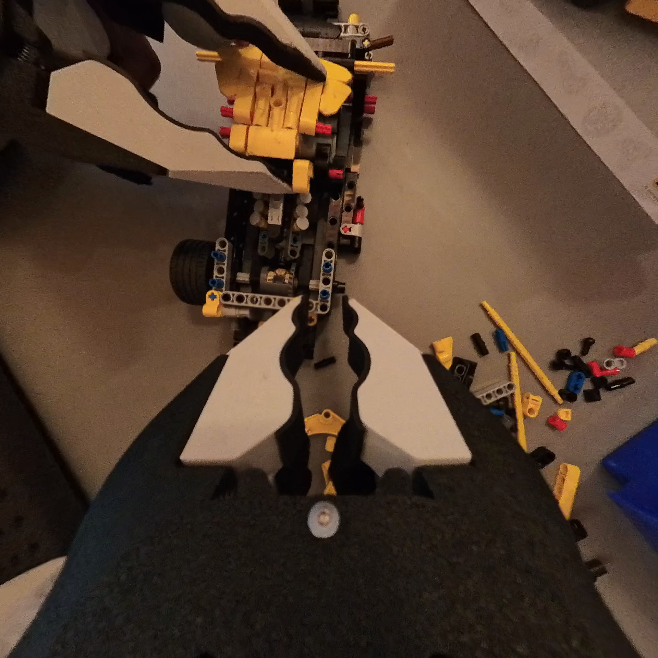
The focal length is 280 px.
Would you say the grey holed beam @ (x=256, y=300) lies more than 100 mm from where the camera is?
Yes
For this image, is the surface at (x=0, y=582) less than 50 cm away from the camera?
Yes
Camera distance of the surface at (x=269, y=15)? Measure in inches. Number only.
4.6
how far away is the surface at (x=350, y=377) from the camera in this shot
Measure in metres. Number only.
0.204
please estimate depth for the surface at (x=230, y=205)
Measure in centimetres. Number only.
17.6
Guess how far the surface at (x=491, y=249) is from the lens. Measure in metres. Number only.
0.197
